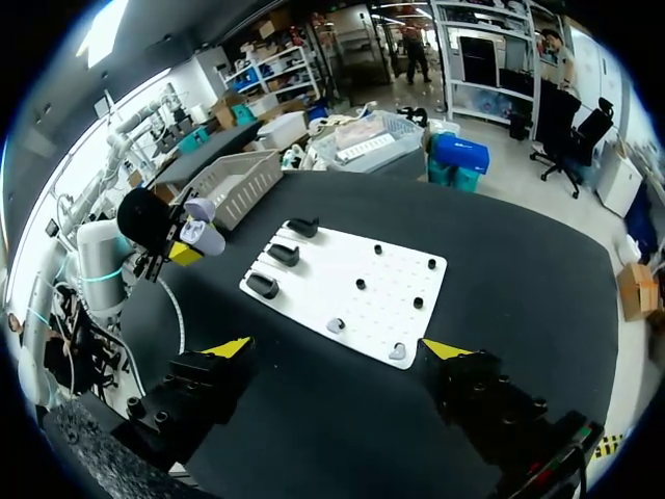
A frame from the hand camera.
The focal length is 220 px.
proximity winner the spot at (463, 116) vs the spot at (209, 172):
The spot at (209, 172).
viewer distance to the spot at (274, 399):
9 inches.
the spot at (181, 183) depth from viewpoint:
44 inches.
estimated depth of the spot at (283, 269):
14 inches.
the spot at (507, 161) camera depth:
57 inches.
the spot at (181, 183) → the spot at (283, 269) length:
52 inches.
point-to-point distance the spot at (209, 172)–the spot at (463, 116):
122 inches.
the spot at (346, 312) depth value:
11 inches.
